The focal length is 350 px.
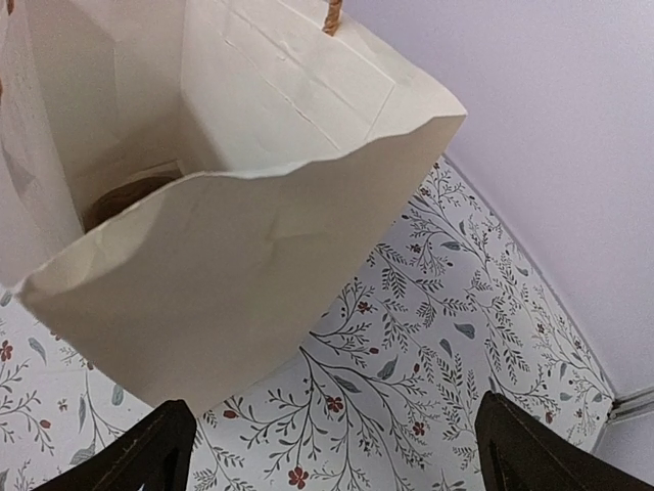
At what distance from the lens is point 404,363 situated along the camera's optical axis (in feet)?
1.097

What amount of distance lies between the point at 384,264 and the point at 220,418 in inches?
9.45

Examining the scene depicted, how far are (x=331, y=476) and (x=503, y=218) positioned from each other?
467mm

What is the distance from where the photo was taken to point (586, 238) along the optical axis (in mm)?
420

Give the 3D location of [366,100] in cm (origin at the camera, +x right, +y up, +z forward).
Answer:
(1.3, 5.1, 11.8)

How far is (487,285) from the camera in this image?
0.427m

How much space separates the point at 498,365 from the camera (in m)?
0.365

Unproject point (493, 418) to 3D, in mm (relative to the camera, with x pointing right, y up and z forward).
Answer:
(46, -49, 82)

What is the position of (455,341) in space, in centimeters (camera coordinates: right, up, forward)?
(14.3, -11.1, 36.7)

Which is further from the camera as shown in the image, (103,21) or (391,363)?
(391,363)

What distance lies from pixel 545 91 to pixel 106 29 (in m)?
0.514

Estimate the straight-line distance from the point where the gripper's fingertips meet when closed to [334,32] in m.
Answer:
0.134

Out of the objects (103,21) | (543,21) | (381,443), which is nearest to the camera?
(103,21)

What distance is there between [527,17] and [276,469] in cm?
61.6

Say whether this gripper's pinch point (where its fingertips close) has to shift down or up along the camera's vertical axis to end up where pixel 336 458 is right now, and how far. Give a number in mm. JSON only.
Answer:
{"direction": "down", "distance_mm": 136}

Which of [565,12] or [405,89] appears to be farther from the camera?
[565,12]

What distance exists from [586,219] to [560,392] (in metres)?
0.248

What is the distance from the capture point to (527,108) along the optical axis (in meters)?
0.430

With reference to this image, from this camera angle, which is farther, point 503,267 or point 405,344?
point 503,267

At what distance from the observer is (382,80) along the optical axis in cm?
10.9

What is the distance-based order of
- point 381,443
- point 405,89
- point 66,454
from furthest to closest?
point 381,443
point 66,454
point 405,89

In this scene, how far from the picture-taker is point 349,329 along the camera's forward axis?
338 mm

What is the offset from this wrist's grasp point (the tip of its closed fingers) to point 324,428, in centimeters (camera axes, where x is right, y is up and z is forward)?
(-0.5, -11.0, 18.5)

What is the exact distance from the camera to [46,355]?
0.228m

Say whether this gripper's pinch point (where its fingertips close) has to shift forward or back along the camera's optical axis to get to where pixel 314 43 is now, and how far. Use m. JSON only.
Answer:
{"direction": "forward", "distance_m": 0.031}

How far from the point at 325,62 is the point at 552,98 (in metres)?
0.437

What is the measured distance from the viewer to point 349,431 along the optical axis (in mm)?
282
